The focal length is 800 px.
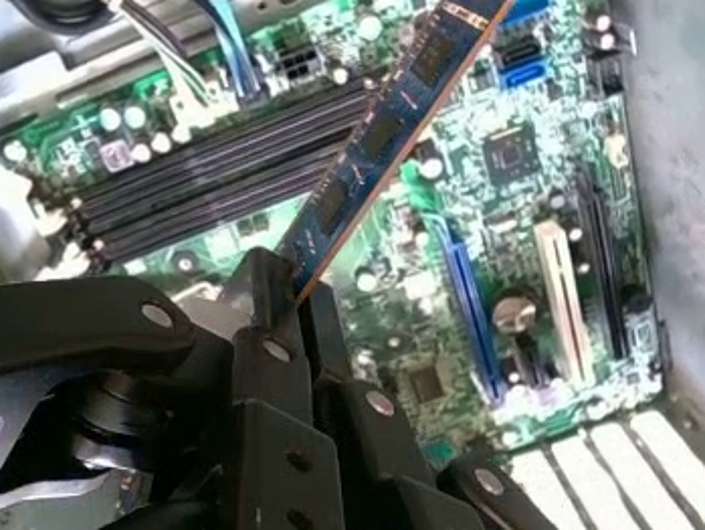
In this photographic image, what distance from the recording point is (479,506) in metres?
0.111

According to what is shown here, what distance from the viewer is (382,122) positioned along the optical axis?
0.154m

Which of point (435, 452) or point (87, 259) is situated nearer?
point (87, 259)

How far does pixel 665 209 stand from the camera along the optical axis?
354 mm

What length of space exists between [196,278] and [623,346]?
0.205 meters

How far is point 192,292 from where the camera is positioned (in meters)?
0.347

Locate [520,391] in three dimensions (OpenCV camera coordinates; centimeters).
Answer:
(8.2, 6.3, 40.8)

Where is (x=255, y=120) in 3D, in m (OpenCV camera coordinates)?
(-0.039, -0.058, 0.325)

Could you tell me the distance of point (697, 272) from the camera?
0.346 m

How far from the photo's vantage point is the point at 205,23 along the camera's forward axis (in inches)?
12.37

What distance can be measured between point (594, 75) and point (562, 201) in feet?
0.175

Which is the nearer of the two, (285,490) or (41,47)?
(285,490)

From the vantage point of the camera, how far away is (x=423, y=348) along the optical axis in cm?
38.8

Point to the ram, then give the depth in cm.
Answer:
(380, 146), 15.2 cm

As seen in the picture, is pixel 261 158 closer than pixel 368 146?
No

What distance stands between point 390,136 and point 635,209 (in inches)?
10.02

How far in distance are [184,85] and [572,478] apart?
26.4cm

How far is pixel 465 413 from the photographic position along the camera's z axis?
410 millimetres
